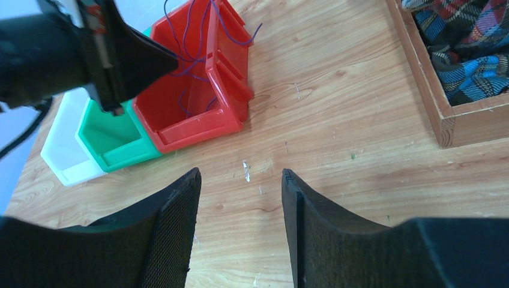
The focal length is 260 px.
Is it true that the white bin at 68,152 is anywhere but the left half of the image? no
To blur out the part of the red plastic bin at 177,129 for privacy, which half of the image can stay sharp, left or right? right
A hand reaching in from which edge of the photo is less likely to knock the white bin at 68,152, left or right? right
